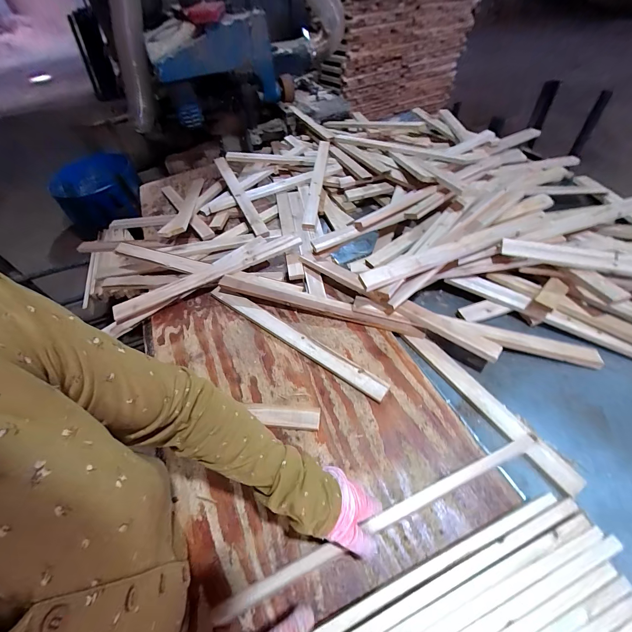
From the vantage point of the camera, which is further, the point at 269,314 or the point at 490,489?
the point at 269,314

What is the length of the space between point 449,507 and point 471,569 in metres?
0.080

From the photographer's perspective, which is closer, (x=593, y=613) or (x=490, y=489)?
(x=593, y=613)

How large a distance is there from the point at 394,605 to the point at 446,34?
2574 mm

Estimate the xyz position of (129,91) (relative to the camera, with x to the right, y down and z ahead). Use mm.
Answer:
(-1002, -1208, 1525)

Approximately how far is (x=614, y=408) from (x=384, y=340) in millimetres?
414

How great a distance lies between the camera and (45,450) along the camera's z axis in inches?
6.93

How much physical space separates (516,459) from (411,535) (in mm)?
212

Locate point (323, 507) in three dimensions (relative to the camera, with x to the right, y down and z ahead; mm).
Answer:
(9, 234, 347)

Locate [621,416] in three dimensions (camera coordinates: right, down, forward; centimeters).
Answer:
(53.5, 17.6, 49.7)

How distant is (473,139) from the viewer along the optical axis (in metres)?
0.984

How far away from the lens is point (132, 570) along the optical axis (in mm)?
200

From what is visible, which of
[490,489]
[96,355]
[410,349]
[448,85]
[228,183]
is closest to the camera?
[96,355]

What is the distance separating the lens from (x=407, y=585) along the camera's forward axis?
1.160 feet

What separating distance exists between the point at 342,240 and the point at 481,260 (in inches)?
13.13

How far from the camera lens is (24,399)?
0.576 feet

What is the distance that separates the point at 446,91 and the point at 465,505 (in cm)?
257.8

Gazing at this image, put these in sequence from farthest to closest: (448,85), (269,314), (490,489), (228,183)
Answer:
1. (448,85)
2. (228,183)
3. (269,314)
4. (490,489)

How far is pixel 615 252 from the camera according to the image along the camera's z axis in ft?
1.892

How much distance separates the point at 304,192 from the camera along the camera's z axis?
0.956m

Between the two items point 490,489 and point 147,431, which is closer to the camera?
point 147,431

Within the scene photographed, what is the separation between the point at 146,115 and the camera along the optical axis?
1535 millimetres

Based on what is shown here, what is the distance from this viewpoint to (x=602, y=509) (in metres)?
0.417
